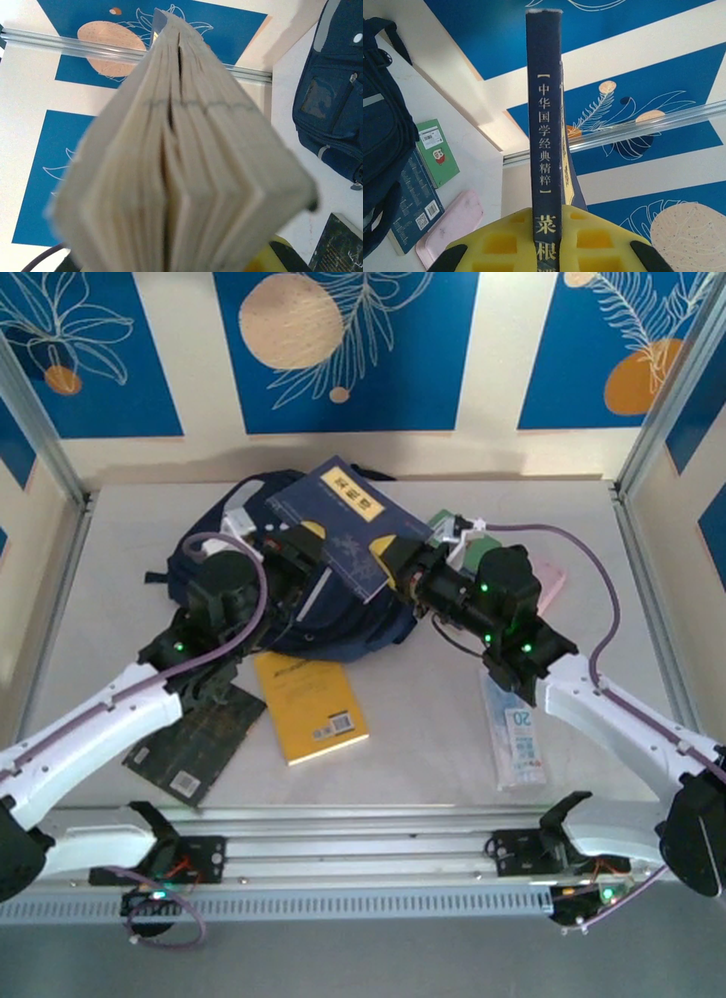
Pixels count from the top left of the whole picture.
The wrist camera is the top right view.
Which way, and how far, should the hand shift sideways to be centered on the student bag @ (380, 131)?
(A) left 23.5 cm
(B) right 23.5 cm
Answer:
(A) left 23.5 cm
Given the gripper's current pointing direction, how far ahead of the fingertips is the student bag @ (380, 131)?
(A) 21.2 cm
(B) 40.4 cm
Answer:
(A) 21.2 cm
